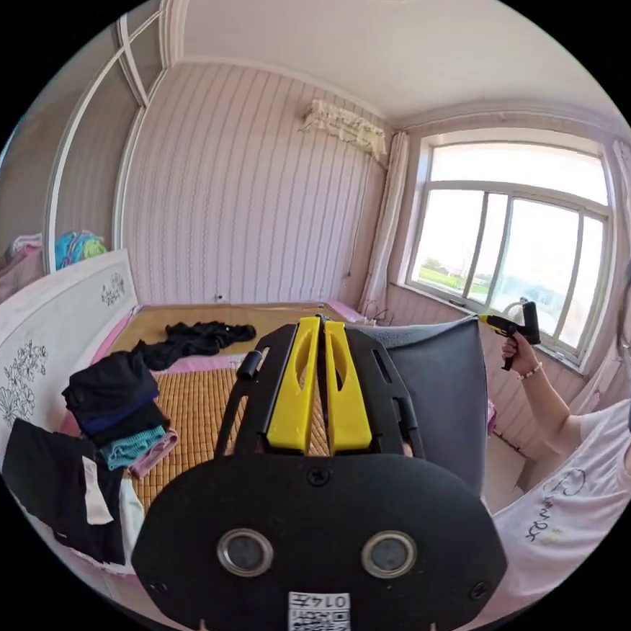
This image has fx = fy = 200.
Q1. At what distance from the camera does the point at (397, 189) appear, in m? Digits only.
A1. 1.94

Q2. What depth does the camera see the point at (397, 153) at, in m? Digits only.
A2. 1.82

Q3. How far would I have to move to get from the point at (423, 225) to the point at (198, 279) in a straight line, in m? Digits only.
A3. 2.48

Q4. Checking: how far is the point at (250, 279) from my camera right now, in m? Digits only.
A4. 1.94

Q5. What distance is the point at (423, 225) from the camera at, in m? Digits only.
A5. 2.02

